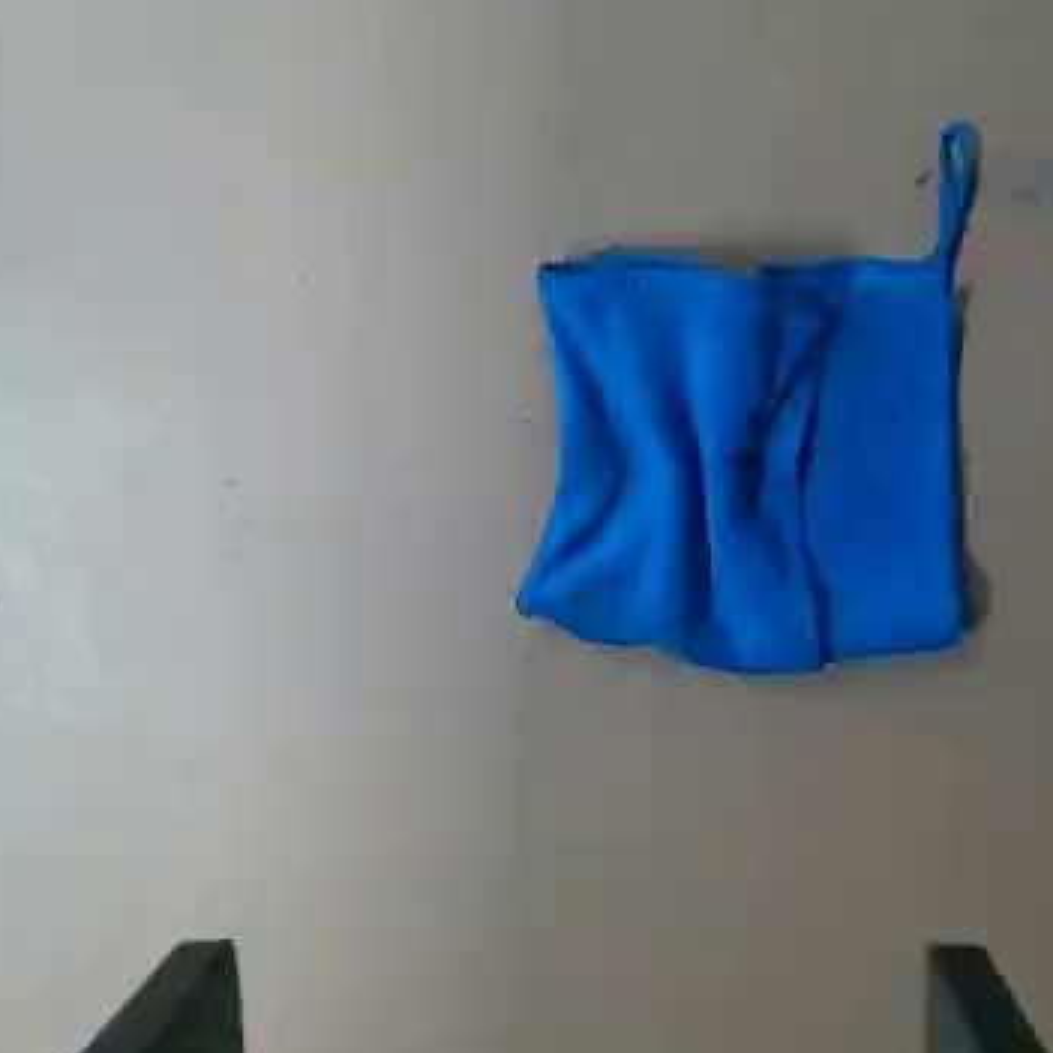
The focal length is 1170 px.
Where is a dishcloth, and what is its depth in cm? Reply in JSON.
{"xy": [748, 460], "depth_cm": 41.1}
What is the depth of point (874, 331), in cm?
40.8
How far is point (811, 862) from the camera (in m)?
0.46
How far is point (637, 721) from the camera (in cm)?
45.3
